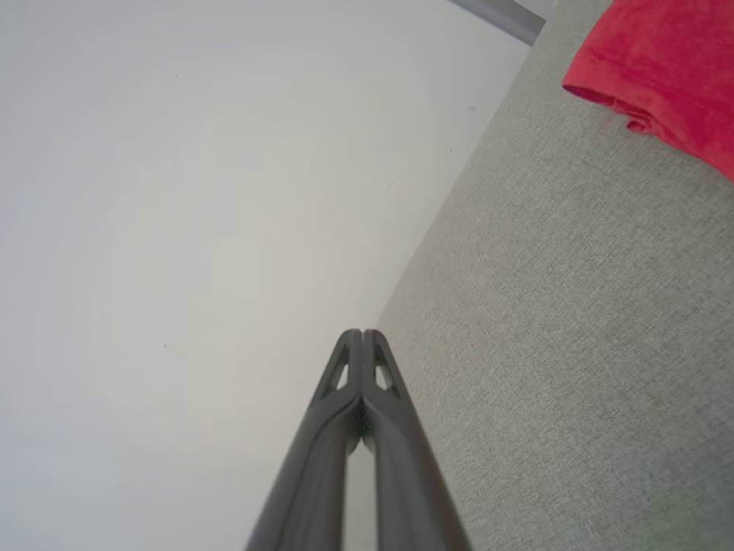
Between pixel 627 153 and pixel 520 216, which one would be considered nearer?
pixel 627 153

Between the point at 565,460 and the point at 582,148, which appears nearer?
the point at 565,460

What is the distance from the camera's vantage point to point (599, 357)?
17.0cm

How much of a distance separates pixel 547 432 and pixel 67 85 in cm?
64.1

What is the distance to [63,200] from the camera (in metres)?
0.522

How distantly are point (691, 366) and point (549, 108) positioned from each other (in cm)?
20.2

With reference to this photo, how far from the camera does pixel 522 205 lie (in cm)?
26.0

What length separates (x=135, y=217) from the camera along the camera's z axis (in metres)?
0.555

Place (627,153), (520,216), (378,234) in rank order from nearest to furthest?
(627,153) < (520,216) < (378,234)

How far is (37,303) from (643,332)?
749mm

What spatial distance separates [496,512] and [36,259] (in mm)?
679

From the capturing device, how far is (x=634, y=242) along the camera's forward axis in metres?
0.173

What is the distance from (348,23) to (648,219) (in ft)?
1.701

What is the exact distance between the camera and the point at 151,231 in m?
0.565

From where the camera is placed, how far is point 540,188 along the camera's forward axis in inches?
9.80

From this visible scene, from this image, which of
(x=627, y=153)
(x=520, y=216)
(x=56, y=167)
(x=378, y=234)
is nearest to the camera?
(x=627, y=153)

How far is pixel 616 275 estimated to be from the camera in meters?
0.175

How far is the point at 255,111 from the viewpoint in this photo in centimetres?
56.9

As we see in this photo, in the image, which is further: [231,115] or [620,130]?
[231,115]

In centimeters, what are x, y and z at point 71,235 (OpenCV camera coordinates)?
(-43.5, -6.0, 54.2)

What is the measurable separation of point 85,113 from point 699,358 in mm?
657

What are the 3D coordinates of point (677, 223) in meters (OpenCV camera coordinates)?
(0.129, -0.022, 0.158)

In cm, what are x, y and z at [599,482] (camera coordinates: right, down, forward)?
(9.8, 8.7, 15.2)
